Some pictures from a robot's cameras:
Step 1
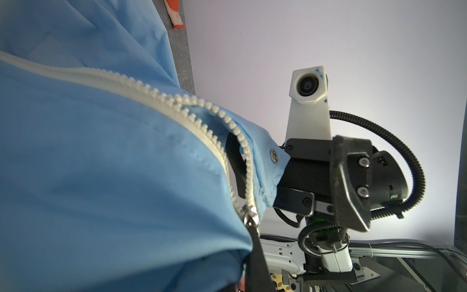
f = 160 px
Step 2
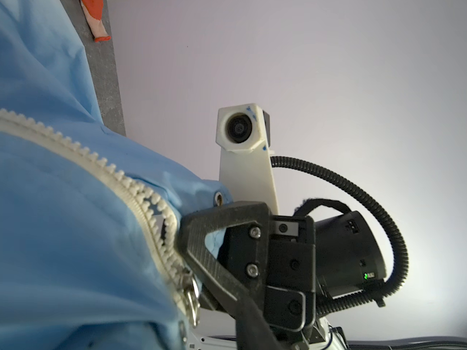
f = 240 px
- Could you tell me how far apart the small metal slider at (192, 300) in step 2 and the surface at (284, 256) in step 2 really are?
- 3.1 inches.
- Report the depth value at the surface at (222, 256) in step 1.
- 2.7 inches.
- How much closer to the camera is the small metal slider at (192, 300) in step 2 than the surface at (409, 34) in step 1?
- 17.0 inches.
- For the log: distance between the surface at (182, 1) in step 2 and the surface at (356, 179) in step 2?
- 25.5 inches.
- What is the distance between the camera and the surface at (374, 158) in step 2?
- 28.0 inches.
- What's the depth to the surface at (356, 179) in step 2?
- 28.2 inches.
